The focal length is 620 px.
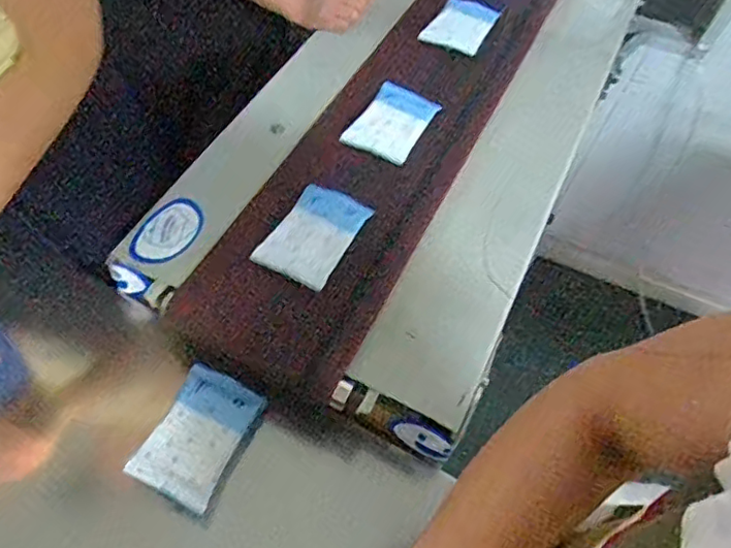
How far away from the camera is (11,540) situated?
94.7cm

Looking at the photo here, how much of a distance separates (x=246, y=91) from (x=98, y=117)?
23.3 centimetres

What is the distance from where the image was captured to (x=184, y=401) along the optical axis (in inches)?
24.27

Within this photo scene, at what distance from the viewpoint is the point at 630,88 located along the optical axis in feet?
4.378

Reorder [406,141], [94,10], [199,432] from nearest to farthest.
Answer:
[94,10], [199,432], [406,141]

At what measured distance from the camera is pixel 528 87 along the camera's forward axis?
1476 millimetres

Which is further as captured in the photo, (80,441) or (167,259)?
(80,441)

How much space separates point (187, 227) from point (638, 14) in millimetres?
974

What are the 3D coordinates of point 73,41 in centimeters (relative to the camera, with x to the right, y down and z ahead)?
(-25.8, -20.5, 51.9)

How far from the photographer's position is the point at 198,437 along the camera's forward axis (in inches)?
23.57

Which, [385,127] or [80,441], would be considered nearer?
[385,127]

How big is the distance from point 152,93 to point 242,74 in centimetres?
14.8

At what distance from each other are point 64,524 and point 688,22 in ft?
4.842

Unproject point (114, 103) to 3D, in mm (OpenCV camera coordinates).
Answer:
(-400, -271, 941)

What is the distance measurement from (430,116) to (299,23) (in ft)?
0.921

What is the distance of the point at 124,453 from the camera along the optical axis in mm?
1008

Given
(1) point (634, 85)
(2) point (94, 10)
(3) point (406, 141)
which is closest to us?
(2) point (94, 10)

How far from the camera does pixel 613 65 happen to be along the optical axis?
122.0cm

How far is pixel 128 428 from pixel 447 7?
0.854m

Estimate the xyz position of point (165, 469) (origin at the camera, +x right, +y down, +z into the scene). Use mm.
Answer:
(-193, 188, 575)

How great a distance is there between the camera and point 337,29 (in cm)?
91.3

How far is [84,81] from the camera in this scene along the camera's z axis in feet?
1.774

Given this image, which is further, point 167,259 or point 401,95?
point 401,95
